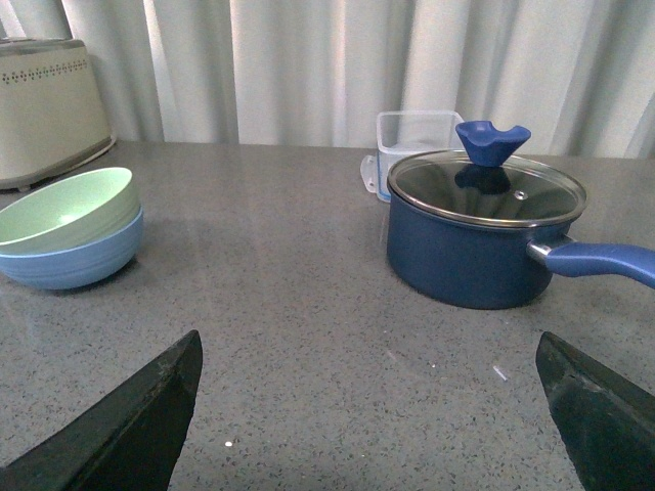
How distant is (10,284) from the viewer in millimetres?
389

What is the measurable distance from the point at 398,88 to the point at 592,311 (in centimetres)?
51.3

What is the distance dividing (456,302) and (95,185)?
0.386 metres

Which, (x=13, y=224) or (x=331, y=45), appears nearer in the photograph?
(x=13, y=224)

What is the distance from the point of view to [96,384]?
0.939 ft

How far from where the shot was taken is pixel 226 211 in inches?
20.89

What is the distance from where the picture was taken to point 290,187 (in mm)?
600

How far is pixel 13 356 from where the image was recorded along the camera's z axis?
0.309m

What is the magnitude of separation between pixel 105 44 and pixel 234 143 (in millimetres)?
275

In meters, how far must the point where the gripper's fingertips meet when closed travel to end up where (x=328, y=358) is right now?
0.215

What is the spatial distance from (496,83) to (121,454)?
78.3 centimetres

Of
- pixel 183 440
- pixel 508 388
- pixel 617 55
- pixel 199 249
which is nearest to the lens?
pixel 183 440

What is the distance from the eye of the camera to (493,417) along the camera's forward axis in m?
0.263

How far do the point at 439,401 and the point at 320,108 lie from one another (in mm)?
607

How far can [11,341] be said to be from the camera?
0.324 meters

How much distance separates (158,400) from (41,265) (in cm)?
32.8

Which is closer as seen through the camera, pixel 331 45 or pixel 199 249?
pixel 199 249

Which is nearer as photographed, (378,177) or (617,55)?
(378,177)

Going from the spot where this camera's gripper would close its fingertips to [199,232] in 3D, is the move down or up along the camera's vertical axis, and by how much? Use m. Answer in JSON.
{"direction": "up", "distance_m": 0.044}

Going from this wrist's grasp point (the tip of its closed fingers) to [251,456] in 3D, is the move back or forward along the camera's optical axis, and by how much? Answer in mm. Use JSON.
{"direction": "forward", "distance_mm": 140}

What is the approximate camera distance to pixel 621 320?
0.345m

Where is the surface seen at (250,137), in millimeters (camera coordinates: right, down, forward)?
(-150, -218, 784)

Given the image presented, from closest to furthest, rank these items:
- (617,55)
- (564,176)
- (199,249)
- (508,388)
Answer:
(508,388), (564,176), (199,249), (617,55)

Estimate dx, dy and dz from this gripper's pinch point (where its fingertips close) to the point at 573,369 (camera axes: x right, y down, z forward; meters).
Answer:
(0.045, 0.003, -0.014)

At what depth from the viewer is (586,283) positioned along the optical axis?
1.285ft

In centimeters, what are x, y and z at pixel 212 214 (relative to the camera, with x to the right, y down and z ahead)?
(-14.8, -4.6, 52.2)

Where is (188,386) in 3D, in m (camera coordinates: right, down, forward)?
(-0.031, 0.030, 0.091)
